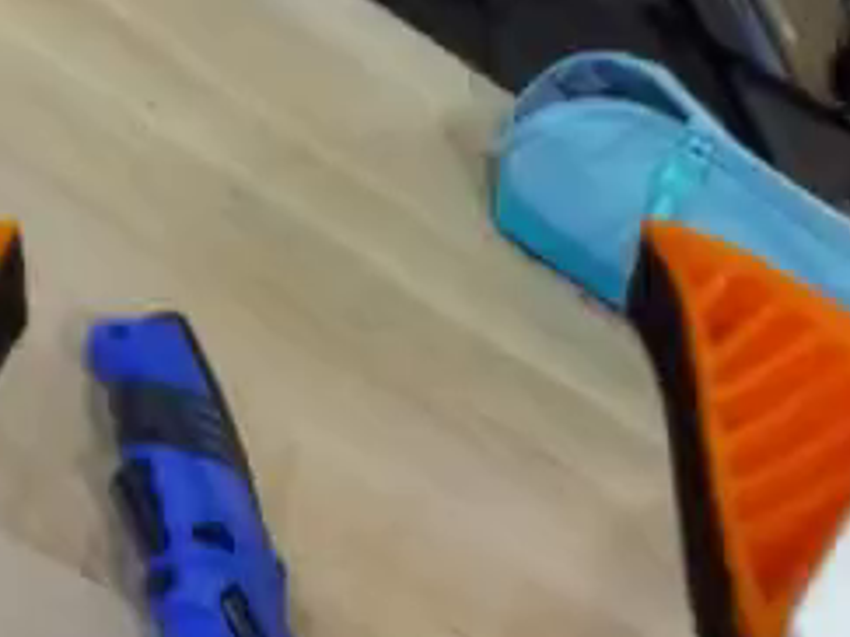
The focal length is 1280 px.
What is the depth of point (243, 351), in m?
0.561
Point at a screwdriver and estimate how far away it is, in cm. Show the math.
Location: (183, 498)
Endpoints: (119, 512), (250, 477)
Apparent size = √((250 - 119)² + (512 - 477)²) = 136 px
Real size ≈ 5.3 cm
Distance = focal length · real size / apparent size = 1280 · 5.3 / 136 = 49.9 cm
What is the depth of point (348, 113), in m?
0.631
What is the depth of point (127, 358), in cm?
50.3
